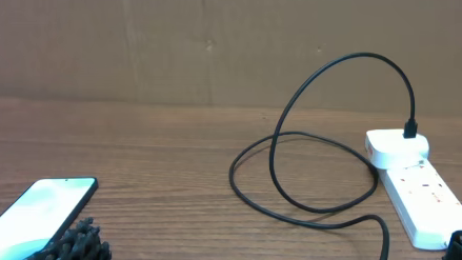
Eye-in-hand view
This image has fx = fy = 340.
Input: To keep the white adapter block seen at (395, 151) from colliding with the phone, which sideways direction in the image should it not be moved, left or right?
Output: left
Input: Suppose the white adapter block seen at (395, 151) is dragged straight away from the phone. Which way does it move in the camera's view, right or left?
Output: right
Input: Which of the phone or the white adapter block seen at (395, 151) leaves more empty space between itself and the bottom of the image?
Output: the white adapter block
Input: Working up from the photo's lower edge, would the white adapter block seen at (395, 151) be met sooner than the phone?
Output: no
